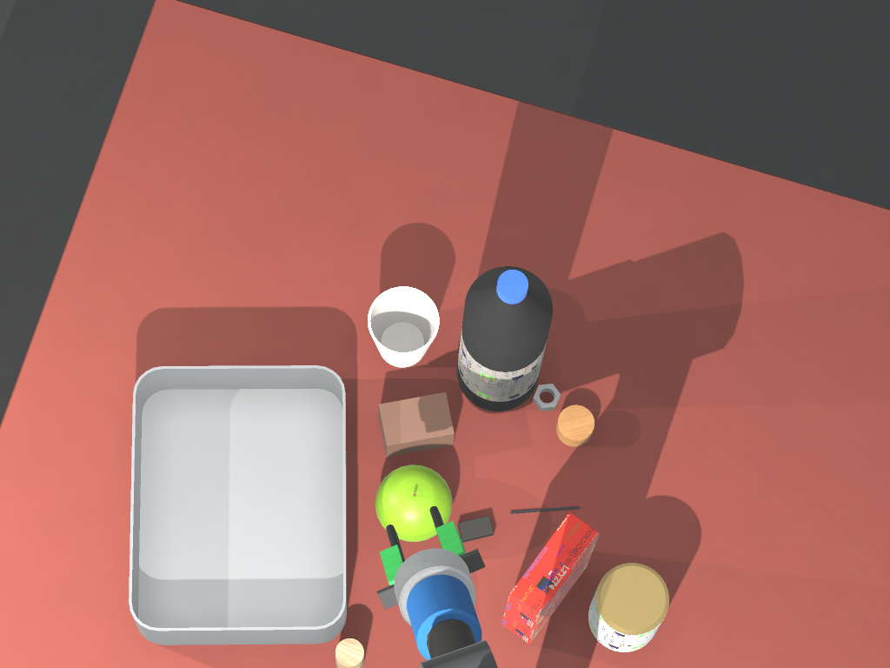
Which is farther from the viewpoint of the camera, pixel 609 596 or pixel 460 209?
pixel 460 209

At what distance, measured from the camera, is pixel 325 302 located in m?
2.913

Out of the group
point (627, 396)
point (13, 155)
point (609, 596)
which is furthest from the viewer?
point (13, 155)

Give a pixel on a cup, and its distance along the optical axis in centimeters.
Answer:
(402, 324), 290.4 centimeters

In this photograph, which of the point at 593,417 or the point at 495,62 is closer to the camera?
the point at 593,417

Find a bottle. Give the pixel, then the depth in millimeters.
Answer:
(503, 337), 2649 millimeters

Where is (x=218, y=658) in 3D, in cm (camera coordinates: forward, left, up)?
(280.0, 23.5, -33.7)

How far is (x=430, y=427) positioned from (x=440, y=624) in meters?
0.437

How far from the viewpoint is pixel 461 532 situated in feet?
9.289

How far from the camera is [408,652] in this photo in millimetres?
2807

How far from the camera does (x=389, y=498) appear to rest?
2784mm

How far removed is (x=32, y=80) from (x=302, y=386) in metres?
1.076

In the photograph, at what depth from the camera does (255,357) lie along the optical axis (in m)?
2.893

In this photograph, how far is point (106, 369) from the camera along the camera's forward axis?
2885mm

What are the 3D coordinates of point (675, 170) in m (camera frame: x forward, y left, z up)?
(2.968, -0.254, 0.180)

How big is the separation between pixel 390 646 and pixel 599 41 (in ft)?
4.195

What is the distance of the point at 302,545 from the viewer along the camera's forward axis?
2.833 metres

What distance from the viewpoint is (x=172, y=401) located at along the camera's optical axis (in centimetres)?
287.4

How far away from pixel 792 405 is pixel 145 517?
700mm
